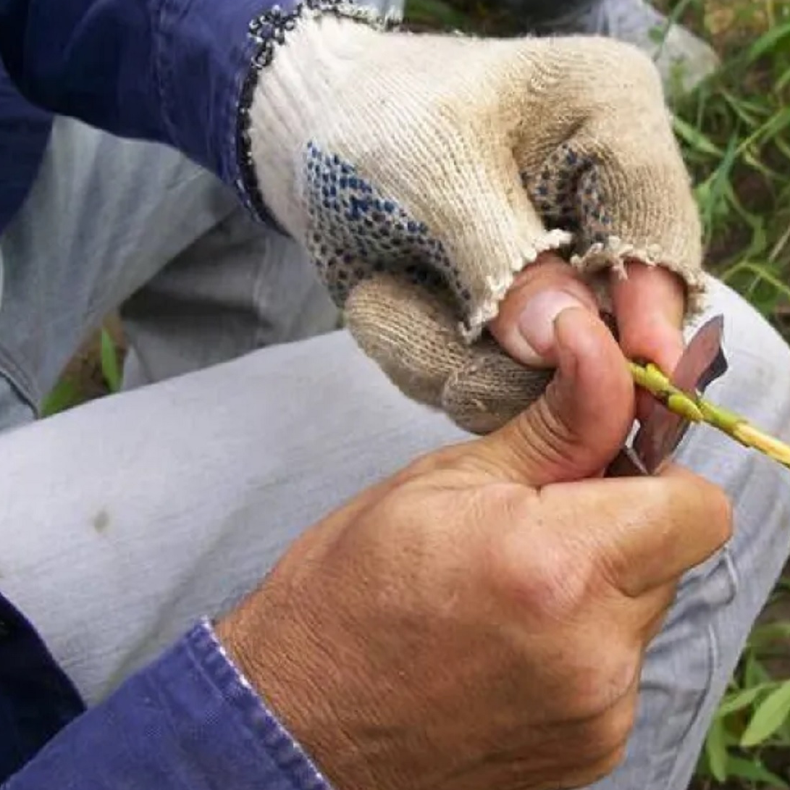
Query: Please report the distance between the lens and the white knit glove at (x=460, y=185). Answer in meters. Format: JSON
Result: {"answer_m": 0.697}
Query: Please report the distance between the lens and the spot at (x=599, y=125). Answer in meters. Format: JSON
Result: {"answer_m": 0.711}
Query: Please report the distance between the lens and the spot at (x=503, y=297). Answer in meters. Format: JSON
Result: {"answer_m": 0.694}
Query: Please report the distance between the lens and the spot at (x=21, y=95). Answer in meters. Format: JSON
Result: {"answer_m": 0.824}
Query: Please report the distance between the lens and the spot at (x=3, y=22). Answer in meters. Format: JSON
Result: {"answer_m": 0.817}
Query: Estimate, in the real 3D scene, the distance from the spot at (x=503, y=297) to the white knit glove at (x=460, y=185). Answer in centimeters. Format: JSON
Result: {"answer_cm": 3.8}
